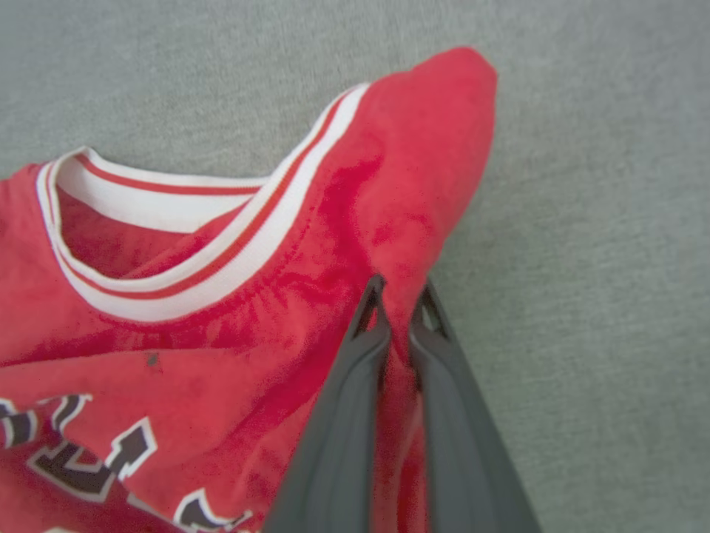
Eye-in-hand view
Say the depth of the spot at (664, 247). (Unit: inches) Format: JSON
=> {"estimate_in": 4.5}
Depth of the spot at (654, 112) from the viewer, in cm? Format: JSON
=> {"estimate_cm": 11.9}
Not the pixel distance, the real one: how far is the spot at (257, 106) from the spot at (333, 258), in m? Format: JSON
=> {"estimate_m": 0.077}
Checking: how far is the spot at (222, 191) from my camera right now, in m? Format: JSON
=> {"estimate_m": 0.151}
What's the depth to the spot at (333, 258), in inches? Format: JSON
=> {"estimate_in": 5.0}
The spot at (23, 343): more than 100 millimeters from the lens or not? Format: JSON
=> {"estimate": true}
